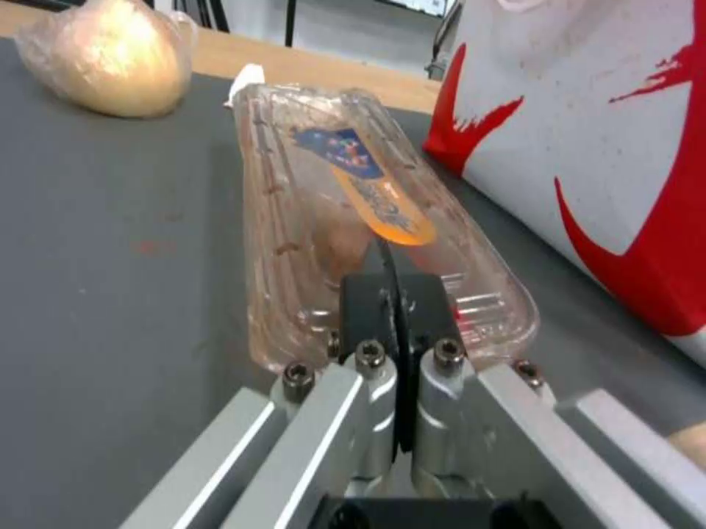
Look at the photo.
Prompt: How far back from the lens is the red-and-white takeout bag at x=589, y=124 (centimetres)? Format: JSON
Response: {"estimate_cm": 20.7}

